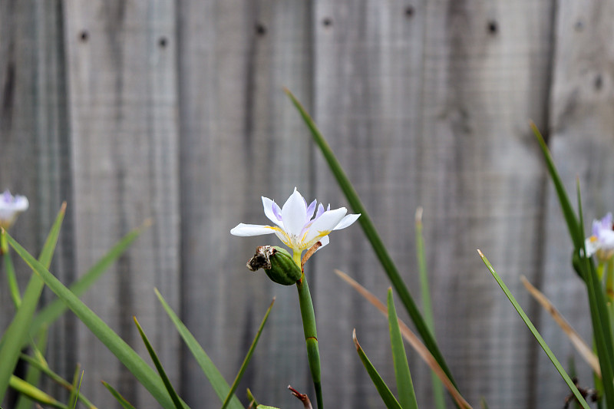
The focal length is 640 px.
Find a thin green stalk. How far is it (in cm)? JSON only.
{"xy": [427, 304], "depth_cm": 52.9}
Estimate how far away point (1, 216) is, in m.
0.59
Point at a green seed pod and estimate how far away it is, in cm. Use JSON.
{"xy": [275, 265], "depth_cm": 30.0}
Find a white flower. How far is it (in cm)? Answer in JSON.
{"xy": [298, 222], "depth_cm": 33.1}
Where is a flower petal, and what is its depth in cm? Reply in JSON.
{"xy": [294, 214], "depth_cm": 32.8}
